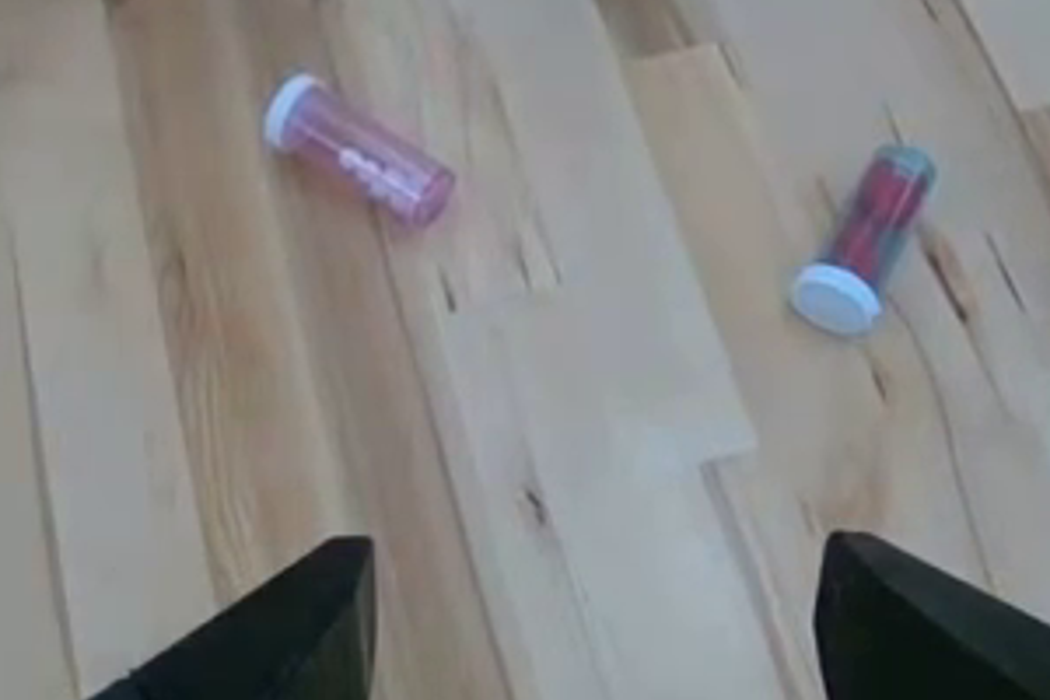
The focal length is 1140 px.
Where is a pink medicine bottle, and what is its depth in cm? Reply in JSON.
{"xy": [841, 281], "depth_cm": 35.2}
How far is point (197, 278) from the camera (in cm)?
37.8
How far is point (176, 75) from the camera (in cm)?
40.5
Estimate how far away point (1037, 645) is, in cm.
7.9
